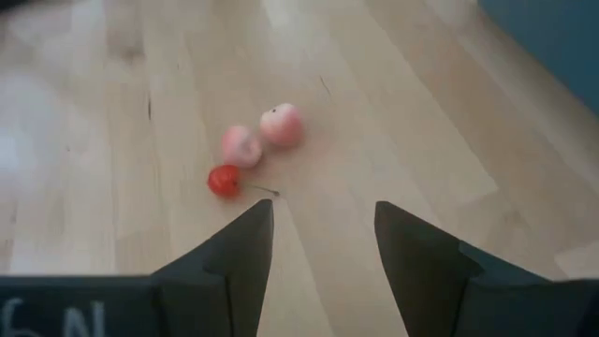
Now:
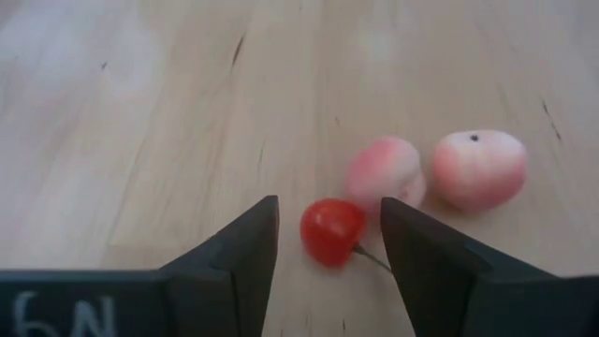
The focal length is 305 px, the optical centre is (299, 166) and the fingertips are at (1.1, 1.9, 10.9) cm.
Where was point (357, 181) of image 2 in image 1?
[224, 153]
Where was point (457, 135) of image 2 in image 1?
[266, 112]
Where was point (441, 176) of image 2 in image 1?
[265, 134]
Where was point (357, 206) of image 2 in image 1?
[230, 164]
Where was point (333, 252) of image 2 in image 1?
[227, 190]
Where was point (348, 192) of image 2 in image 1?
[223, 159]
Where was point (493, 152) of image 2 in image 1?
[280, 114]
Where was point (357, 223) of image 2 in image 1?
[233, 171]
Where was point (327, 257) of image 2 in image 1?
[225, 194]
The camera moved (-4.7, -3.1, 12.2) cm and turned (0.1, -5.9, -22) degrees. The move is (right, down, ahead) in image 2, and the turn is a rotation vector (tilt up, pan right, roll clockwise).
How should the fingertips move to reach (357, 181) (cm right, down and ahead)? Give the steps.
Match in image 1: (224, 153)
Lens distortion: small
Corrected for the turn = (224, 153) rotated by (-0.1, 5.9, 22) degrees = (266, 133)
Parallax in x = 266 - 357 = -91 px
Pixels from centre = 266 - 299 = -33 px
Depth = (focal length * move right - pixels from centre * move ahead) / parallax = (305 * (-4.7) - (-33) * 12.2) / (-91) = (-1433.5 - (-402.6)) / (-91) = -1030.9 / (-91) = 11.3 cm
Right of the camera = (x - centre x) * depth / focal length = (357 - 299) * 11.3 / 305 = 2.1 cm
Down from the camera = (y - centre y) * depth / focal length = (181 - 166) * 11.3 / 305 = 0.6 cm
From the fingertips = (right, down, depth) - fingertips = (2.1, 0.6, 11.3) - (1.1, 1.9, 10.9) = (1.0, -1.3, 0.4) cm
Between the fingers? maybe
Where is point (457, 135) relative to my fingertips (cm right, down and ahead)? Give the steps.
Match in image 1: (266, 112)
Lens distortion: small
Corrected for the turn = (266, 112) rotated by (-0.1, 5.9, 22) degrees = (319, 110)
Parallax in x = 319 - 457 = -138 px
Pixels from centre = 319 - 299 = 20 px
Depth = (focal length * move right - pixels from centre * move ahead) / parallax = (305 * (-4.7) - 20 * 12.2) / (-138) = (-1433.5 - 244) / (-138) = -1677.5 / (-138) = 12.2 cm
Right of the camera = (x - centre x) * depth / focal length = (457 - 299) * 12.2 / 305 = 6.3 cm
Down from the camera = (y - centre y) * depth / focal length = (135 - 166) * 12.2 / 305 = -1.2 cm
From the fingertips = (right, down, depth) - fingertips = (6.3, -1.2, 12.2) - (1.1, 1.9, 10.9) = (5.2, -3.1, 1.3) cm
Between the fingers? no
